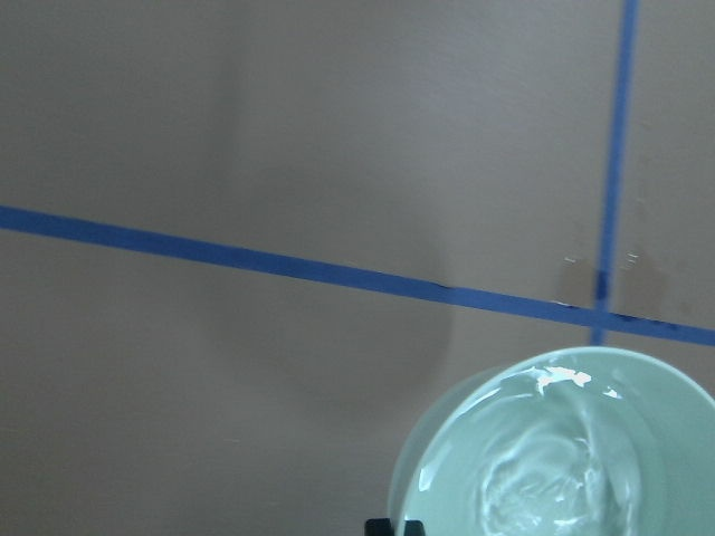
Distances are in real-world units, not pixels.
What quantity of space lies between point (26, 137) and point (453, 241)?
0.693 ft

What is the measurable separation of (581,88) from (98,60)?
0.832ft

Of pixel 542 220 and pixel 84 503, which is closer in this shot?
pixel 84 503

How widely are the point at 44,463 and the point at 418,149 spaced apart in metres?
0.237

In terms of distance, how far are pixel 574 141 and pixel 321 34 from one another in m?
0.153

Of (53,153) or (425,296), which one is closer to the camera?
(53,153)

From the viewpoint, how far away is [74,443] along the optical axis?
241 millimetres

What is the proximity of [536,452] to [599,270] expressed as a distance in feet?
0.408

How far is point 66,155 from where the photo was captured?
237 millimetres

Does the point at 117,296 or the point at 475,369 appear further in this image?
the point at 475,369

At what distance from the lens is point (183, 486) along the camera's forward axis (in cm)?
25.2

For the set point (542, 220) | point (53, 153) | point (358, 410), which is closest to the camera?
point (53, 153)

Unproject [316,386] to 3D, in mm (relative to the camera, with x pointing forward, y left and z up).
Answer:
(266, 21, -60)

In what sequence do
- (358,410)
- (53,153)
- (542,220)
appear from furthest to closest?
(542,220)
(358,410)
(53,153)

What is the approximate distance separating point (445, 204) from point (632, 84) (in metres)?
0.138

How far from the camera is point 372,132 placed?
269mm

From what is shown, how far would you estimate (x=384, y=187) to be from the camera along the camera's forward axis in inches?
10.67

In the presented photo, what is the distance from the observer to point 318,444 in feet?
0.874

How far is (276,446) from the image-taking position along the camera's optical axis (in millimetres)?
262

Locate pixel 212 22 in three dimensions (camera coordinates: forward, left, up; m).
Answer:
(0.250, 0.070, 0.119)

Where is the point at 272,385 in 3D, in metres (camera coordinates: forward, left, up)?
(0.260, 0.043, -0.058)

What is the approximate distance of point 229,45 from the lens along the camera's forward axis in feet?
0.827

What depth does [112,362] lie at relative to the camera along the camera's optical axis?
0.244 meters
